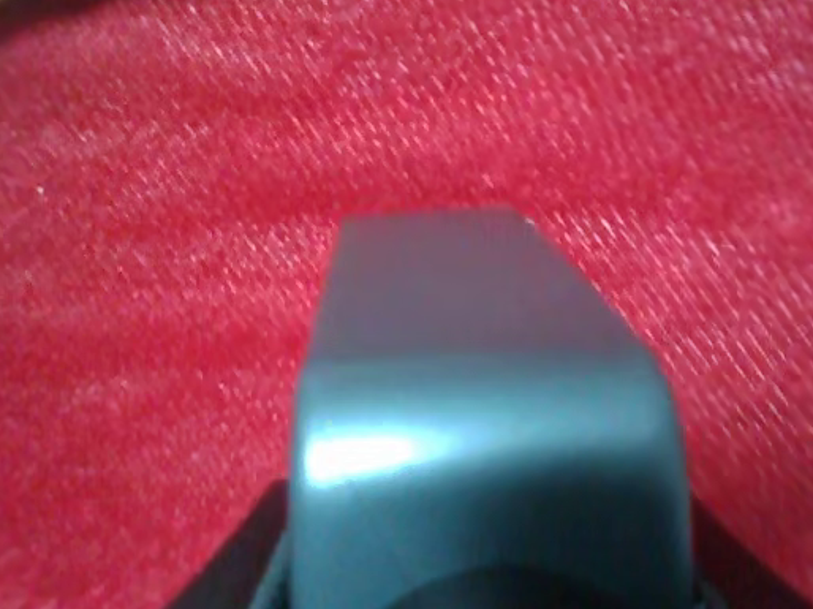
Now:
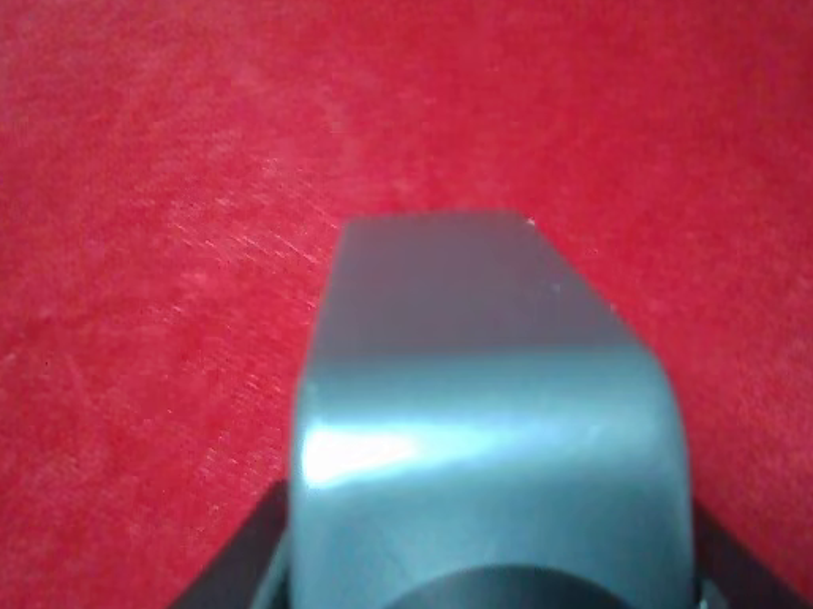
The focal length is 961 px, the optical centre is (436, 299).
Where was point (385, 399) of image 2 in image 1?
moved
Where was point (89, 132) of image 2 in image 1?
out of view
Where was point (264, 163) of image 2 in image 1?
out of view
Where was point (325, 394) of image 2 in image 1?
moved
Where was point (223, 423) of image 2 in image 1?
[728, 447]
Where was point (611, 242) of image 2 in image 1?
out of view
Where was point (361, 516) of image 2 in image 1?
moved
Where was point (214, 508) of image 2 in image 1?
hidden
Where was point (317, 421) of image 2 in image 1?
moved
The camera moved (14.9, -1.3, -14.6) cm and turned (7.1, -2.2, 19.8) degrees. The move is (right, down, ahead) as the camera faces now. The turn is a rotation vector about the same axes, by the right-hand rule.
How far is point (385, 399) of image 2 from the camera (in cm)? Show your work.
Match in image 1: it moved, so can't triangulate
Depth ~ 8.9 cm
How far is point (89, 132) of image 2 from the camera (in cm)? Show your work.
Match in image 1: out of view, so can't triangulate
Depth ~ 31.8 cm
